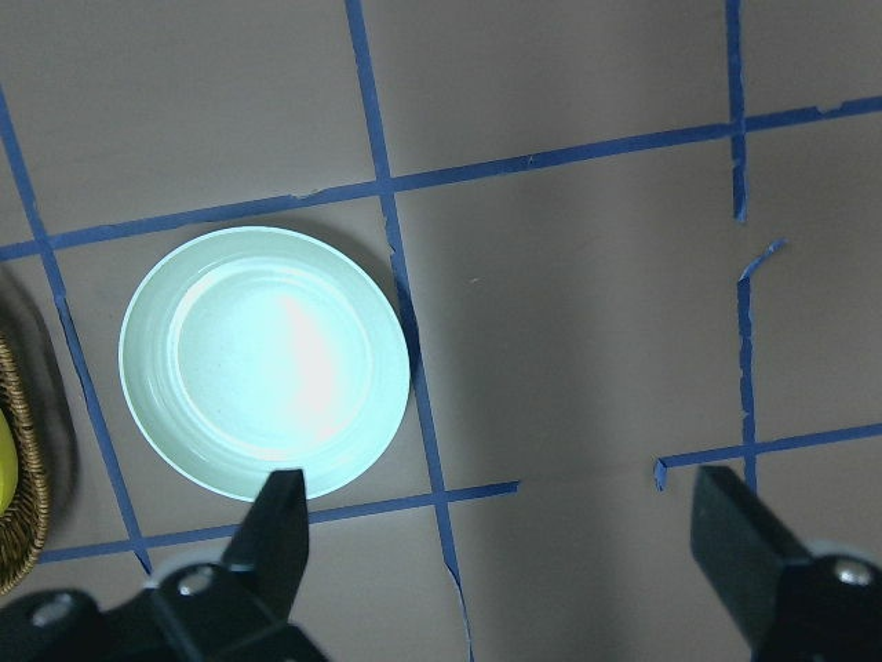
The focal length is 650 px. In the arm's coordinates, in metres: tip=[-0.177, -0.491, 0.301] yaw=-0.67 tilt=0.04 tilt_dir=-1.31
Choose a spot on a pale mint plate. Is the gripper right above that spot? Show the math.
Pale mint plate: at (265, 350)
Going straight down, the gripper lands at: (463, 284)
Error right in the picture ≈ -0.142 m
Error up in the picture ≈ -0.043 m
Picture right, in the arm's axes = (cos(yaw), sin(yaw)) = (cos(-0.67), sin(-0.67)) = (0.784, -0.621)
Picture up, in the arm's axes = (-sin(yaw), cos(yaw)) = (0.621, 0.784)
Move = error right × picture right + error up × picture up = -0.142 × (0.784, -0.621) + (-0.043) × (0.621, 0.784) = (-0.138, 0.054) m
Target = tip + move = (-0.177, -0.491) + (-0.138, 0.054) = (-0.315, -0.437) m
Length of the move = √((-0.138)² + 0.054²) = 0.148 m
Lined up (within 0.02 m)? 0.148 ≥ 0.02, so no
